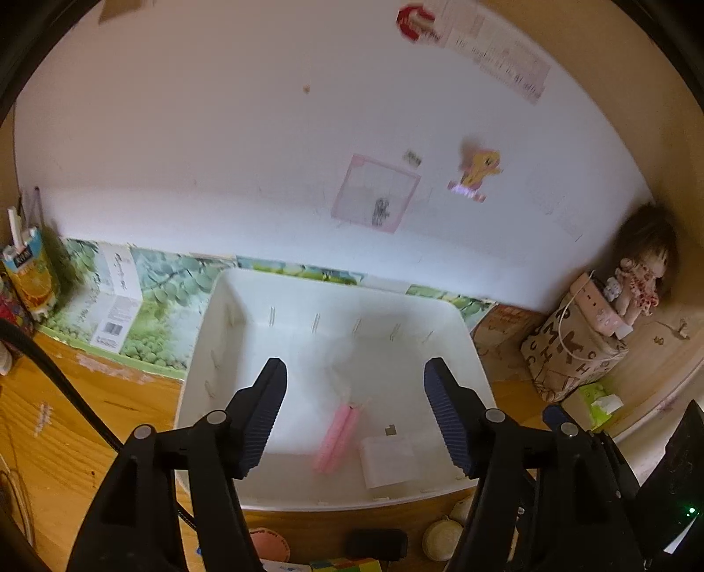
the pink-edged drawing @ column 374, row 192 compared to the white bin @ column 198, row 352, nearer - The white bin
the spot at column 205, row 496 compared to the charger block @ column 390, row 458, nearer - The spot at column 205, row 496
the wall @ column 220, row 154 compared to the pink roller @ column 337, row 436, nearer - The wall
